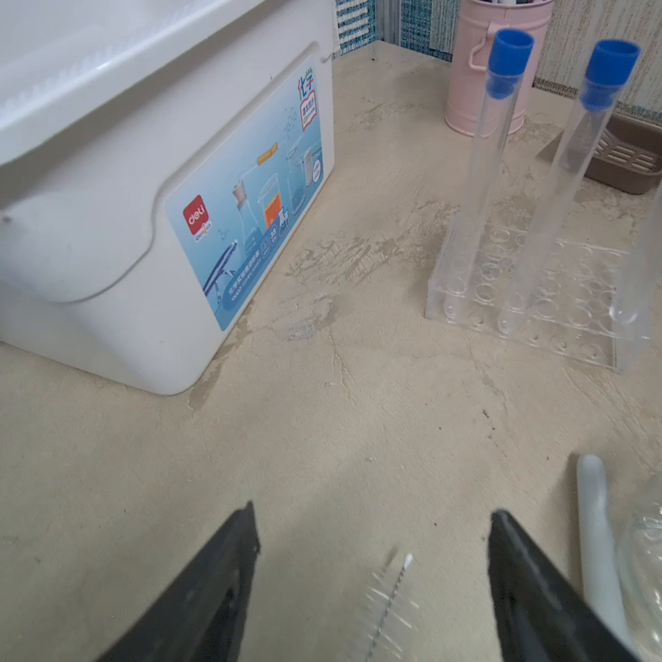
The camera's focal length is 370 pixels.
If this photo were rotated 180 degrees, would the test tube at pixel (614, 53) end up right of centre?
no
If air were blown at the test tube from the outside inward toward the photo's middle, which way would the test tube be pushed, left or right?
left
